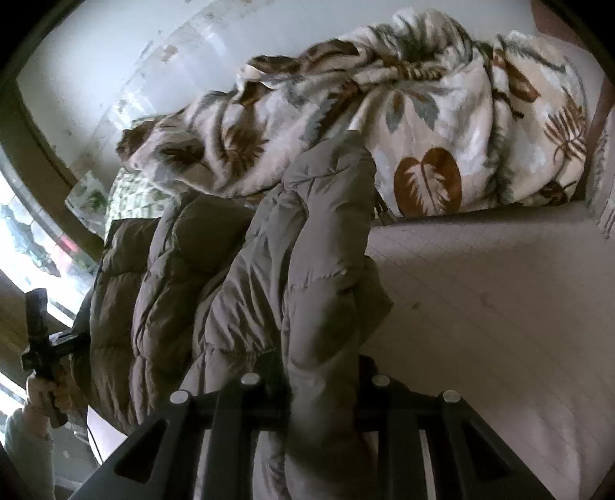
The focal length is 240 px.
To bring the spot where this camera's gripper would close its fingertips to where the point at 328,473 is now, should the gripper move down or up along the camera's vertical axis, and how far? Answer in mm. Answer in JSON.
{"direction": "down", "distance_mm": 31}

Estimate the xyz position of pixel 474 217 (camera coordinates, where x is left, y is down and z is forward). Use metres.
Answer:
(-0.277, -0.089, 0.328)

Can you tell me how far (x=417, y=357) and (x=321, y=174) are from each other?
23.4 cm

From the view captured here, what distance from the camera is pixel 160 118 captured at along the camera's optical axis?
482mm

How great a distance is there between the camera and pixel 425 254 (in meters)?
0.330

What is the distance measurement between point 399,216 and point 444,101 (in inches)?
8.17

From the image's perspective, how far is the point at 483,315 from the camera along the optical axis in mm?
240

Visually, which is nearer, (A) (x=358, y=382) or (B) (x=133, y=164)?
(A) (x=358, y=382)

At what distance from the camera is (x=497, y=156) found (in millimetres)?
225

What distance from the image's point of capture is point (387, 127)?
294mm

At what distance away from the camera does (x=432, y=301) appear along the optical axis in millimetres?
283

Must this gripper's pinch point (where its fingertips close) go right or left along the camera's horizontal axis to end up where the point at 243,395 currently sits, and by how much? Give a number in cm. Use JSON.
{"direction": "left", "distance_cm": 2.4}

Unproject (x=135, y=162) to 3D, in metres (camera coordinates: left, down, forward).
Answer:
(0.400, -0.245, 0.387)

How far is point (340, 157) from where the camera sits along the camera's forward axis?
12.8 centimetres

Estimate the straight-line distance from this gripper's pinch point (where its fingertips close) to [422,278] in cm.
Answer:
23.8

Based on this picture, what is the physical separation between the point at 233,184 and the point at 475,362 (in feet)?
1.510

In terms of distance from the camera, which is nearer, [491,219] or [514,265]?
[514,265]

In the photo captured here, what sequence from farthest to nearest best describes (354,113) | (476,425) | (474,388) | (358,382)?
(354,113), (474,388), (358,382), (476,425)

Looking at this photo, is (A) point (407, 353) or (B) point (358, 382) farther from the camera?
(A) point (407, 353)

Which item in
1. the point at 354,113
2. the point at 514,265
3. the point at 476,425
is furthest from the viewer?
the point at 354,113

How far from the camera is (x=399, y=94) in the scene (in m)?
0.275

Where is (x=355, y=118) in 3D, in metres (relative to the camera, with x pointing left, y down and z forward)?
(-0.065, -0.226, 0.299)

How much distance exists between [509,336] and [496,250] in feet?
0.448

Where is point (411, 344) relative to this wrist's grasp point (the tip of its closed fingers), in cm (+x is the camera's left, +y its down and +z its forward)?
(-12.1, 5.4, 13.3)

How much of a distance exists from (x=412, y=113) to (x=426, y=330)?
30.6cm

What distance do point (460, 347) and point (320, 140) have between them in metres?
0.348

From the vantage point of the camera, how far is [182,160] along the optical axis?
37.2 centimetres
